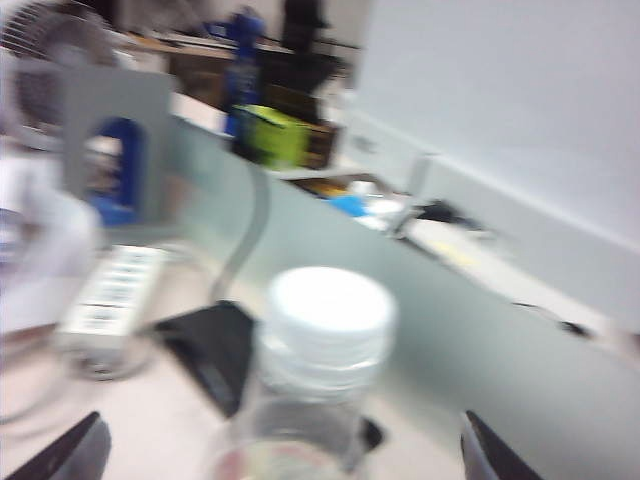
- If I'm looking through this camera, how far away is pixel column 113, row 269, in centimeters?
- Pixel column 113, row 269 sits about 53cm away.
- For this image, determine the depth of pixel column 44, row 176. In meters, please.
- 0.63m from the camera.
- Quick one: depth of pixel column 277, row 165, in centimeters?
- Depth: 85cm.
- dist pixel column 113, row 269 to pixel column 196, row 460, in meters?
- Roughly 0.25m in a straight line.
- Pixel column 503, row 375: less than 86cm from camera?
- yes
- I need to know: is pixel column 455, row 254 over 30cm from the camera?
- yes
